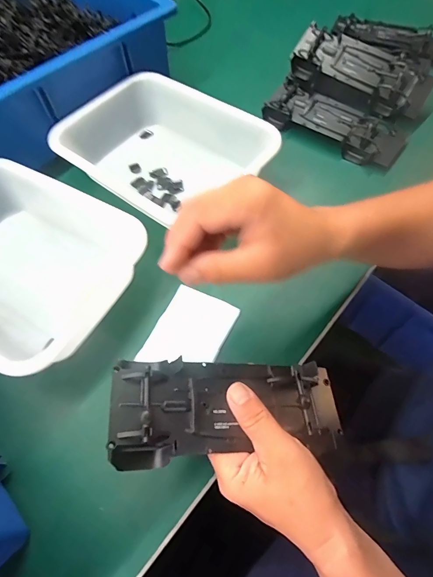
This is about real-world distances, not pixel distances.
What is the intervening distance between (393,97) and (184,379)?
474 millimetres

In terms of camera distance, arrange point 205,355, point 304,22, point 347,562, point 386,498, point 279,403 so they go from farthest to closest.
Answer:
1. point 304,22
2. point 386,498
3. point 205,355
4. point 279,403
5. point 347,562

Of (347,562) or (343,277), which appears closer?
(347,562)

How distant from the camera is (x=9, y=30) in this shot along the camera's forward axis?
471mm

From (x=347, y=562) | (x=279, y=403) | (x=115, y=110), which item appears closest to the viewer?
(x=347, y=562)

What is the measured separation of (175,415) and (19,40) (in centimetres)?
52.8

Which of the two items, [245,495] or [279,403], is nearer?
[245,495]

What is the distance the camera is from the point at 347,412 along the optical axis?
0.570m

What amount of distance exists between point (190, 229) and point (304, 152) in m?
0.319

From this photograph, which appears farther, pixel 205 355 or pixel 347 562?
pixel 205 355

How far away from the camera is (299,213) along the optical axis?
0.228 meters

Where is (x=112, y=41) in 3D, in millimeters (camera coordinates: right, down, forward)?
(-132, -312, 439)

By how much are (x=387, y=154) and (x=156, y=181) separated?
0.998ft

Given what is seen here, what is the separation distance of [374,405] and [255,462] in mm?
414

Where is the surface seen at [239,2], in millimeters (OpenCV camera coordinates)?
(49, -599, 728)

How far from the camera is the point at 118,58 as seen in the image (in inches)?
18.16

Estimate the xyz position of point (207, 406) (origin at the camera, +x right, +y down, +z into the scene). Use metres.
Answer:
(-0.007, 0.090, 0.258)

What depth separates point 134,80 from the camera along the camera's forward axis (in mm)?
466

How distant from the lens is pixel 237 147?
0.449 metres

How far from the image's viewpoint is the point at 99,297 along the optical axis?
14.57 inches

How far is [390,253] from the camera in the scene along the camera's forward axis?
307 millimetres

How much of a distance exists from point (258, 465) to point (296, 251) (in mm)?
151

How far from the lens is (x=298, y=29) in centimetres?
74.2
